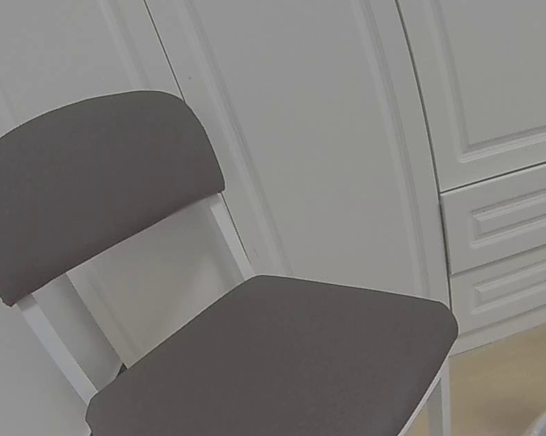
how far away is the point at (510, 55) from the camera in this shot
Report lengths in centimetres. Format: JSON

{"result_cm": 59.3}

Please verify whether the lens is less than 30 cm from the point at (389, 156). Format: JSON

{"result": false}

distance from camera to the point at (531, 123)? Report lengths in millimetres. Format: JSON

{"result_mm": 634}

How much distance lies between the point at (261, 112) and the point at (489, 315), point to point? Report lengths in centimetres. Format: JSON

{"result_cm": 69.8}

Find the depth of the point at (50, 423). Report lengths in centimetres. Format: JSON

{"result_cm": 70.8}

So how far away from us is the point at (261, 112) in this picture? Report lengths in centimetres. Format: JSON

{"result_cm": 62.9}

